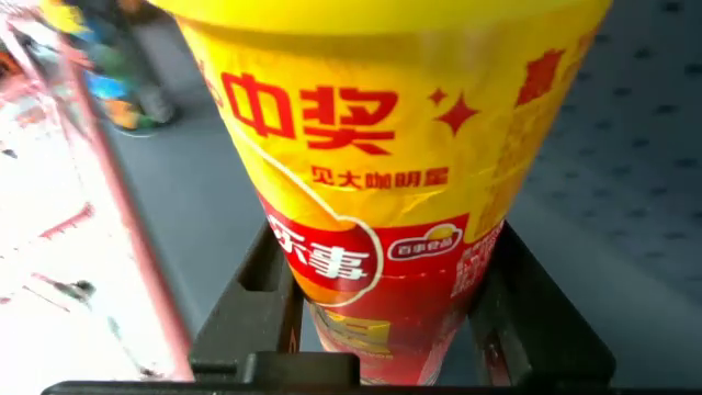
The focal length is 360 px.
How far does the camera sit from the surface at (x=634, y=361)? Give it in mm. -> 224 mm.
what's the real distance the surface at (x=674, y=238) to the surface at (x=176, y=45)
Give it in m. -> 0.651 m.
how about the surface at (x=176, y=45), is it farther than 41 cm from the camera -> Yes.
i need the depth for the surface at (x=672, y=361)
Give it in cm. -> 22.4 cm.
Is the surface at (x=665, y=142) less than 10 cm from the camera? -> No.
